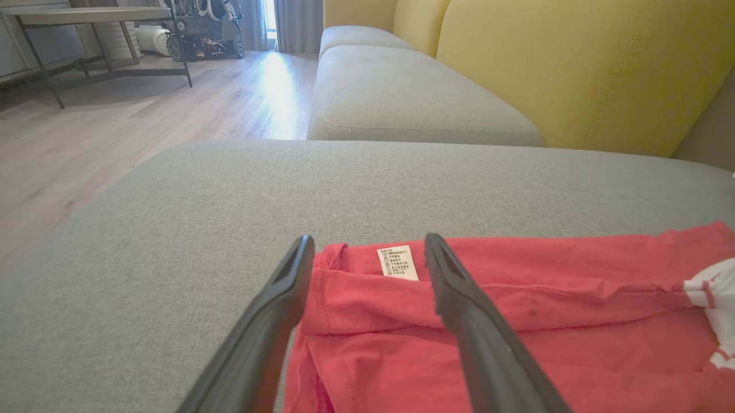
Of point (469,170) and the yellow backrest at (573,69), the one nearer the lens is point (469,170).
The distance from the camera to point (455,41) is 124 centimetres.
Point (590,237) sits 25 centimetres from the camera.
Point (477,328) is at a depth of 7 centimetres.
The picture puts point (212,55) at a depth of 269 centimetres.
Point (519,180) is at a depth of 34 centimetres.
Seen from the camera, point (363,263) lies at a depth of 21 centimetres.
